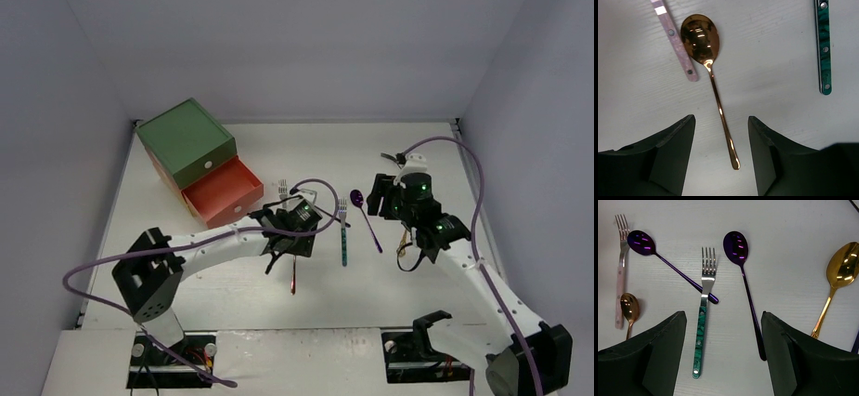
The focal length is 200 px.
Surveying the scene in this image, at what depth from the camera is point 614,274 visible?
0.373 metres

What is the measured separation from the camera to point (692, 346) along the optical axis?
332mm

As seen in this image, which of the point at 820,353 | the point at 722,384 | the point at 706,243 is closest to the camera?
the point at 820,353

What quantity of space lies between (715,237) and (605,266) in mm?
226

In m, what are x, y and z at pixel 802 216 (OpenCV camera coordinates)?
(0.121, -0.132, 0.320)

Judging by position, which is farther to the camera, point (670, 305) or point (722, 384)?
point (670, 305)

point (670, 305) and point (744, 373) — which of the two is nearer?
point (744, 373)

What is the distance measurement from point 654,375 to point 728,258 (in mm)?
260

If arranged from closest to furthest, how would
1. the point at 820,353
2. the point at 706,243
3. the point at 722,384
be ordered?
the point at 820,353, the point at 722,384, the point at 706,243

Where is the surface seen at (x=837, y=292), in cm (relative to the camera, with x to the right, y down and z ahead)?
(16.3, -0.9, 30.0)

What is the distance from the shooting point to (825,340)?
0.297 meters

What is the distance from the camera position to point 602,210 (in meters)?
0.395

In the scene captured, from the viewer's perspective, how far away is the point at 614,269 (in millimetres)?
375

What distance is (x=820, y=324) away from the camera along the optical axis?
0.983ft

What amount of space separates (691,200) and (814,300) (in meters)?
0.278

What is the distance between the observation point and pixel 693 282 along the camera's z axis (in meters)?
0.342

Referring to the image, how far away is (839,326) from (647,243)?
13.56 inches

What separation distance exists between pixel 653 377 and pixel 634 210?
15.48 inches

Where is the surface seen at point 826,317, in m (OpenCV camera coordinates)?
(0.145, 0.029, 0.300)

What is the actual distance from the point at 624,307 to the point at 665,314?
0.230ft

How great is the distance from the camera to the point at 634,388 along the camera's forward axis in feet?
0.226

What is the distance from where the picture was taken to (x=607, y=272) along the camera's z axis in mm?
377
